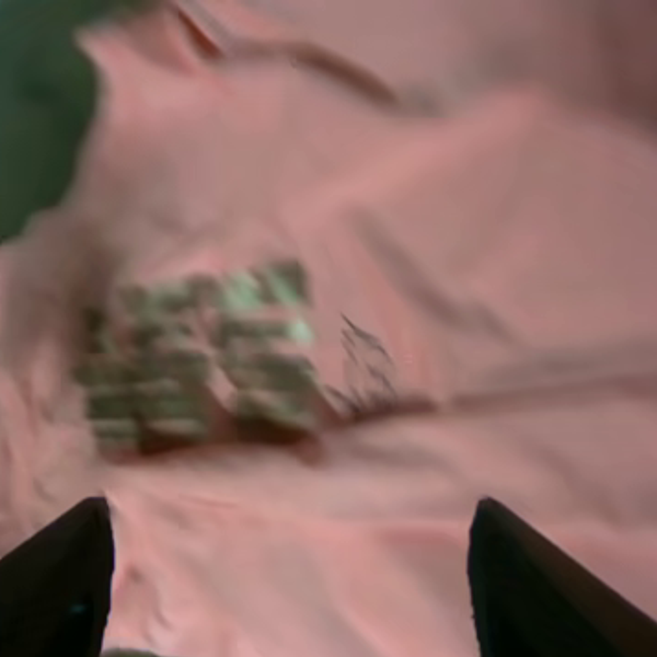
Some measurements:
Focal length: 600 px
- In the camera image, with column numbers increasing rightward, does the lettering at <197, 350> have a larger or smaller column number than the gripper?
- Smaller.
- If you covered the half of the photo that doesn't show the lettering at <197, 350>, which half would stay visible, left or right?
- Left.
